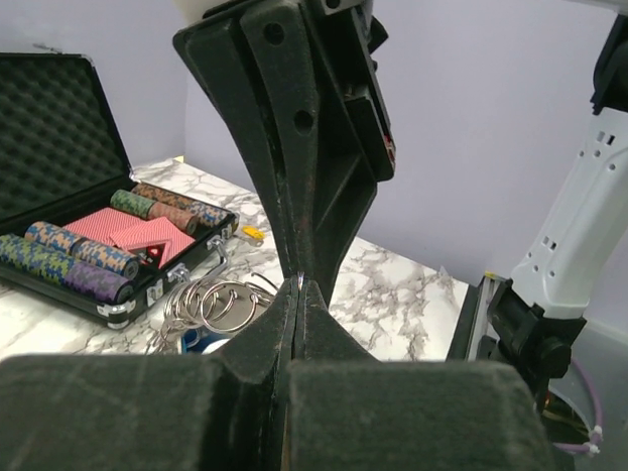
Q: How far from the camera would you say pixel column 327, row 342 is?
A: 87 millimetres
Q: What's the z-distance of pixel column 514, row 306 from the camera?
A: 425 millimetres
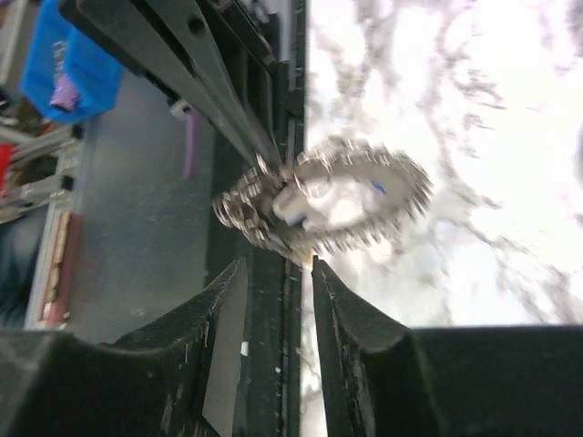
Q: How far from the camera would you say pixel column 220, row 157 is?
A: 535 millimetres
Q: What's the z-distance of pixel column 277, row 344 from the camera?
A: 421 millimetres
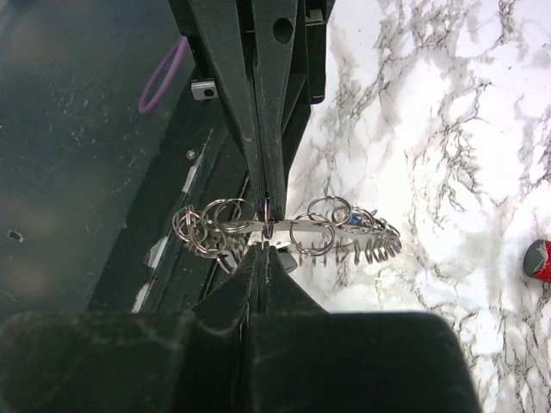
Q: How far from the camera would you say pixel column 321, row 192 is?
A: 393 millimetres
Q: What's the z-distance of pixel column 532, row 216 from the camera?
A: 355 millimetres
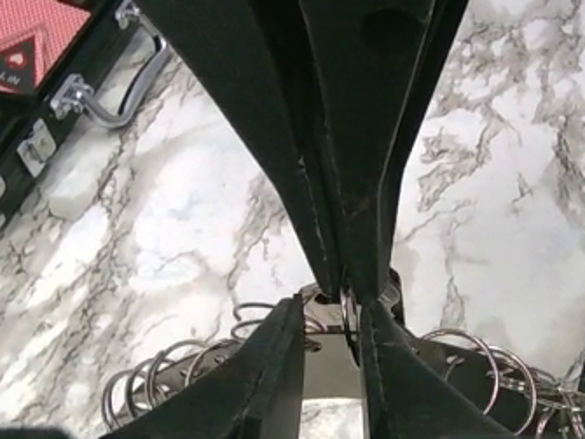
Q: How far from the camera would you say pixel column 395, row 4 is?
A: 84 millimetres
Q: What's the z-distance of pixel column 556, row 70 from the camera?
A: 495 millimetres
